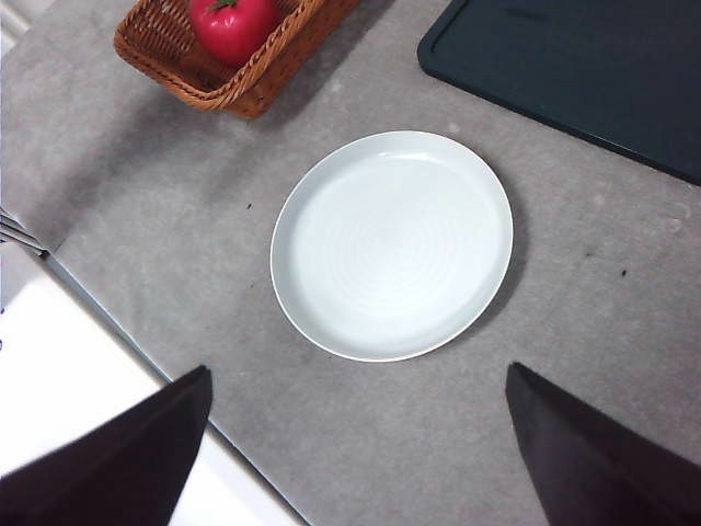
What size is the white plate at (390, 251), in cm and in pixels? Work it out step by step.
Real size ≈ 18.4 cm
Edge pixels: (272, 246), (510, 246)
Size in pixels = 510 − 272 = 238 px
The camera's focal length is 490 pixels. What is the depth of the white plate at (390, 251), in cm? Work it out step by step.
Distance = focal length × real size ÷ size in pixels = 490 × 18.4 ÷ 238 = 37.9 cm
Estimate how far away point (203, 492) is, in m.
0.359
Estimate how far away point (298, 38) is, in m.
0.445
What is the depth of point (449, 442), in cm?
32.0
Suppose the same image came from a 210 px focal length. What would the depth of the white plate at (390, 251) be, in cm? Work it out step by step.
Distance = focal length × real size ÷ size in pixels = 210 × 18.4 ÷ 238 = 16.2 cm
